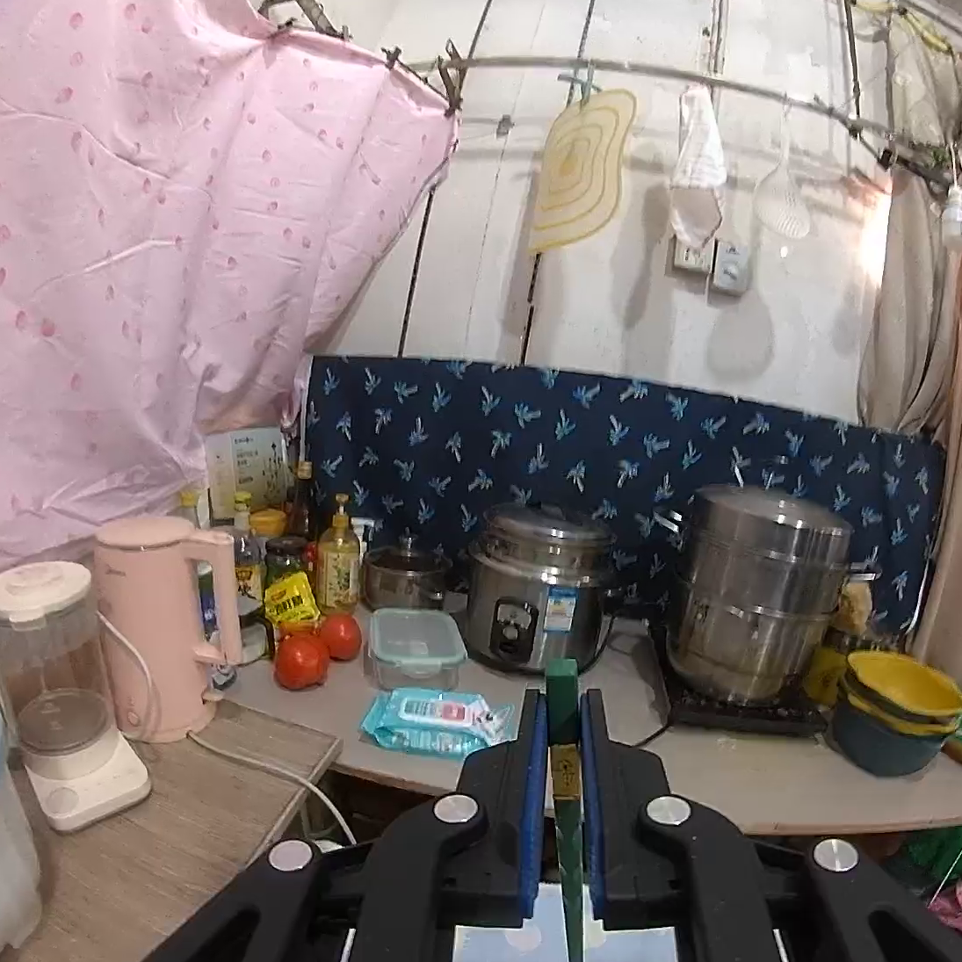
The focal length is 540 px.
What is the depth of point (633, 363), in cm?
113.6
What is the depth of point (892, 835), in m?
0.751
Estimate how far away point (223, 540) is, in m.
0.497
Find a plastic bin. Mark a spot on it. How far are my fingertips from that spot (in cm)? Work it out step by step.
Where the fingertips would meet: pixel (561, 703), depth ≈ 13.1 cm
Plastic bin: pixel (412, 649), depth ≈ 78.7 cm
Forward = object depth − fingertip depth = 78.7 − 13.1 = 65.6 cm
Right of the fingertips ≈ -22.6 cm
Down from the fingertips ≈ 9.6 cm
Distance = √(forward² + right² + down²) = √(65.6² + (-22.6)² + 9.6²) = 70.0 cm
